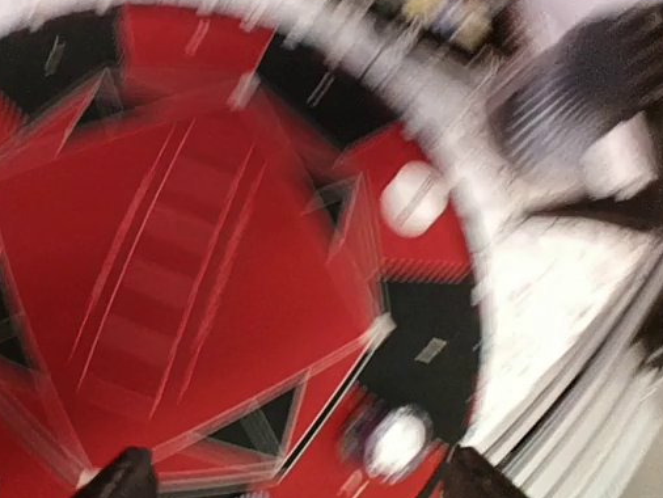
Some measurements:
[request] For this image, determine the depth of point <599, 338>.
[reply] 40.7cm.
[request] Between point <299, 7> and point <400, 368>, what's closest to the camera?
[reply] Point <400, 368>.
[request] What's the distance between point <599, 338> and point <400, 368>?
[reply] 25.8cm.
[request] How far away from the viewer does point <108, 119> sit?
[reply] 27.6cm.
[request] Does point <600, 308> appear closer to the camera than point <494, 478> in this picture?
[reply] No.
